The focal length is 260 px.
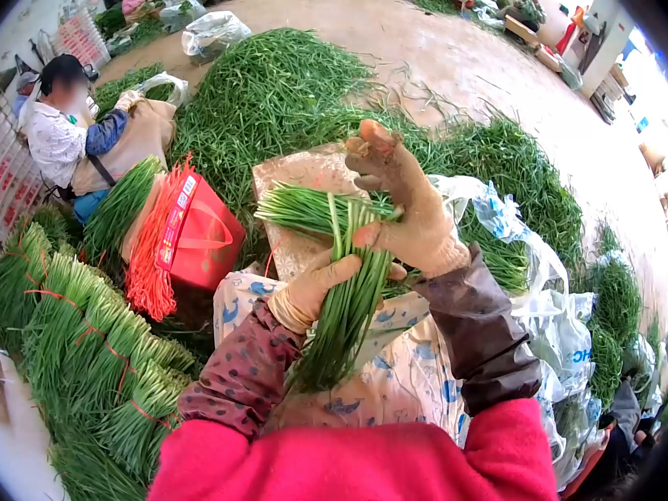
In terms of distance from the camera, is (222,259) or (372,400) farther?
(222,259)

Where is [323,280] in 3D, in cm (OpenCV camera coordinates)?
(-1.1, 3.2, 27.8)

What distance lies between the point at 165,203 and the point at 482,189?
1082mm

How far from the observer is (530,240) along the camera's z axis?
0.715 meters

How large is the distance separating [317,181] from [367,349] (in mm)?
505

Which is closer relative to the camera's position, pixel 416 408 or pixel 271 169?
pixel 416 408

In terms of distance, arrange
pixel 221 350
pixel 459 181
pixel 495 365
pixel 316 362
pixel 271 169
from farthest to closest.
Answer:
pixel 459 181
pixel 271 169
pixel 316 362
pixel 221 350
pixel 495 365

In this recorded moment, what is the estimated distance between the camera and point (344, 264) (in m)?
0.267

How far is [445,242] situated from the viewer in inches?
9.36

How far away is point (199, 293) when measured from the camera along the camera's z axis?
0.935 m

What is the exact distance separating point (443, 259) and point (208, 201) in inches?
25.74

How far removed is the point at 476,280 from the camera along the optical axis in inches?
9.41

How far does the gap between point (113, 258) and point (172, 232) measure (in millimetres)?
410

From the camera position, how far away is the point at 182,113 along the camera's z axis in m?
1.138

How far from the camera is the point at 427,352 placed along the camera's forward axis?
45.2cm

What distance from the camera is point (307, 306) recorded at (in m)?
0.299

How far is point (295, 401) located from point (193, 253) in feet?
1.662

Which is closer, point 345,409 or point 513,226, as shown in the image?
point 345,409

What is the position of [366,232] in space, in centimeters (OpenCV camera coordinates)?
(2.8, -1.5, 21.4)

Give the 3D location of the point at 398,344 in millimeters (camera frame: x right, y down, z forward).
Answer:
(123, 175, 450)

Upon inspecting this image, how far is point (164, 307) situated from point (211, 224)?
0.307 meters

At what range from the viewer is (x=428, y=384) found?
0.391 metres

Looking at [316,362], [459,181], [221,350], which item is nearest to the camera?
[221,350]
